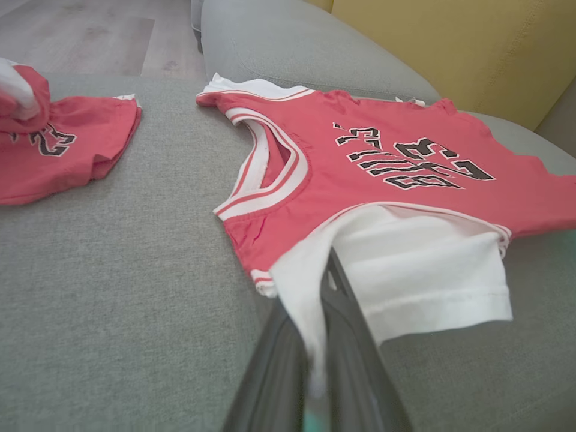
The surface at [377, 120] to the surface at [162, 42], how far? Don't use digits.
one hundred seventy centimetres
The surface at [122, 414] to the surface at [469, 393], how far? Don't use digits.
nineteen centimetres
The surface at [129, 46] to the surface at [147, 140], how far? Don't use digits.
one hundred sixty-one centimetres
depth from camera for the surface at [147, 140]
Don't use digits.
twenty-seven centimetres
